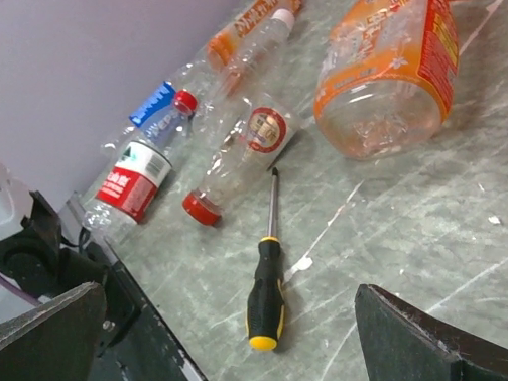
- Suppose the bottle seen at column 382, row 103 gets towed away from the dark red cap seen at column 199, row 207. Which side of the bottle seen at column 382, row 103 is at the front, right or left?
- right
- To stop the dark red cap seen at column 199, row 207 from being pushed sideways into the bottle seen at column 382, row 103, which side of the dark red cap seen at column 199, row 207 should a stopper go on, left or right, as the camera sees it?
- right
